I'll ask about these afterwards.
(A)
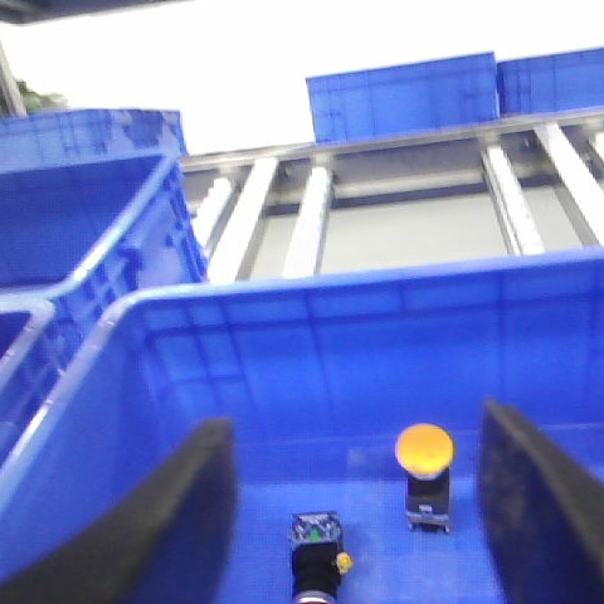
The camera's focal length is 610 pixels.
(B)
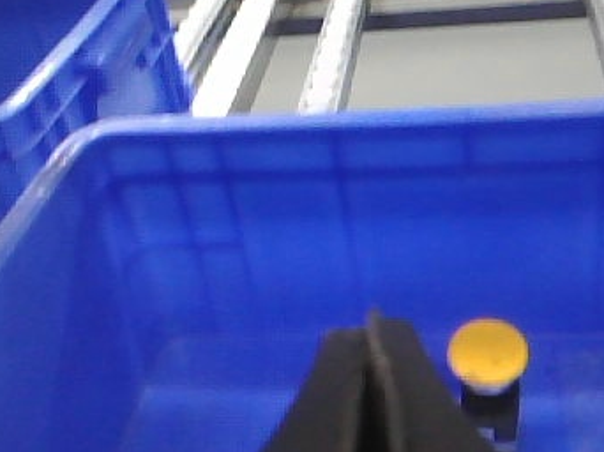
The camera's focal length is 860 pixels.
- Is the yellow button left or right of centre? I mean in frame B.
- Right.
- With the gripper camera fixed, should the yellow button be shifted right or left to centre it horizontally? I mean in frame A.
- Left.
